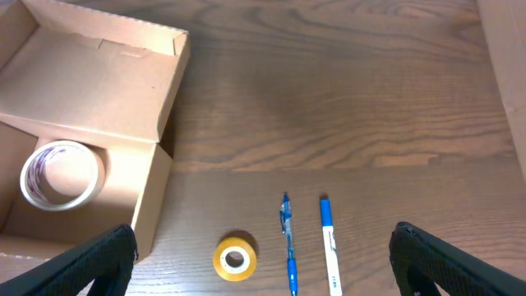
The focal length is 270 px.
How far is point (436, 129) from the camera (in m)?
0.46
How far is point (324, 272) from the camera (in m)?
0.38
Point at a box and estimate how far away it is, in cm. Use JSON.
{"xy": [94, 62], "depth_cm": 32.5}
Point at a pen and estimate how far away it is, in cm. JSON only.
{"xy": [285, 213], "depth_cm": 38.5}
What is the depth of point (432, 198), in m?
0.43
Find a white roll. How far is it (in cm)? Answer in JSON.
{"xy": [43, 155], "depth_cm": 34.4}
